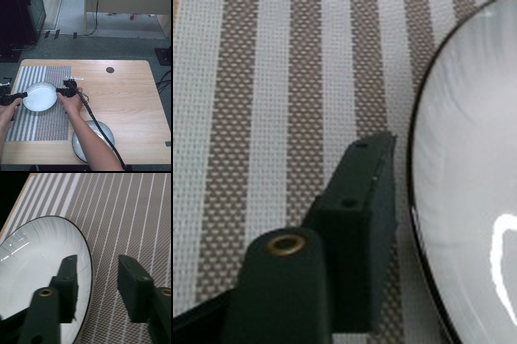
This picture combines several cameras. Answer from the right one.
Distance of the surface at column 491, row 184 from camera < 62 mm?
nope

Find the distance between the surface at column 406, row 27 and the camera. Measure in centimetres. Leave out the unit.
17.6

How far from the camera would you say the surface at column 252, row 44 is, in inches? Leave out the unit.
6.4

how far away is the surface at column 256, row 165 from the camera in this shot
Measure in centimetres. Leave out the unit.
14.6

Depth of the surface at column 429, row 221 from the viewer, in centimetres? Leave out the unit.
11.8

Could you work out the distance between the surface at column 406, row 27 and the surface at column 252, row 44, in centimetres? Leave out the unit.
5.9

